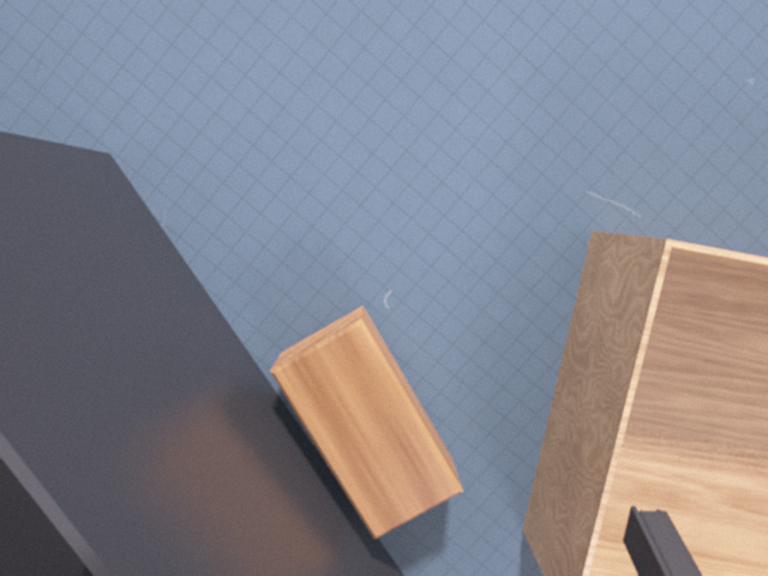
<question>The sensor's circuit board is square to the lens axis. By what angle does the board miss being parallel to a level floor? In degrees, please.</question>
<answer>8 degrees.</answer>
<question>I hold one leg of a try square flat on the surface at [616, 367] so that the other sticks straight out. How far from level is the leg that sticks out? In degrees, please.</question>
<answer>0 degrees.</answer>
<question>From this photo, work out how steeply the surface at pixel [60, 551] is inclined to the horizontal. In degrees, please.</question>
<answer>0 degrees.</answer>
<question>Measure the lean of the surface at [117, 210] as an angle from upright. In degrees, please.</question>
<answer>0 degrees.</answer>
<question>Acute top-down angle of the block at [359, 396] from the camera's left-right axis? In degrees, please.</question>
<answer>60 degrees.</answer>
